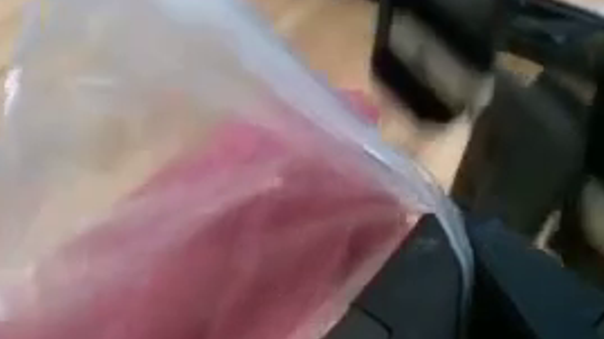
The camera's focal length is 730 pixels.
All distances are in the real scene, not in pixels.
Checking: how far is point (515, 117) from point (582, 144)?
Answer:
Estimated: 1.8 centimeters.
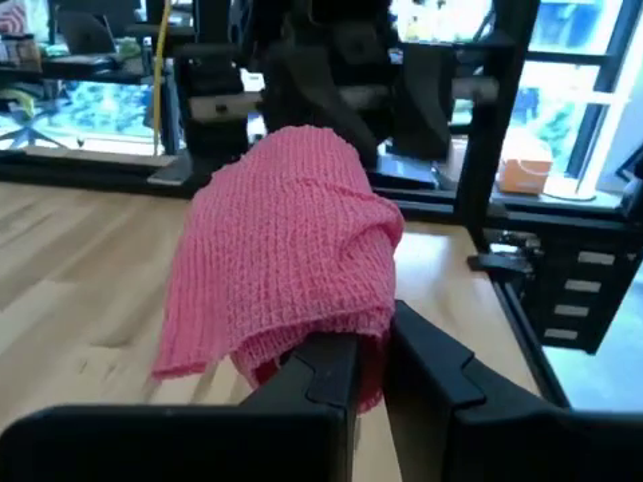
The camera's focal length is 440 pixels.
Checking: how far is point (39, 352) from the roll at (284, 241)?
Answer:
Estimated: 32.9 centimeters.
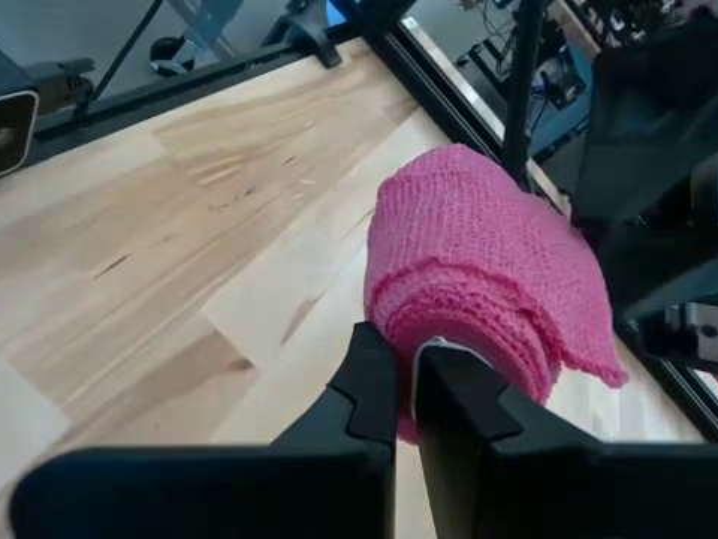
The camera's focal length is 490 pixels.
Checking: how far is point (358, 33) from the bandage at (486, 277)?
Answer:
Estimated: 48.8 centimeters.
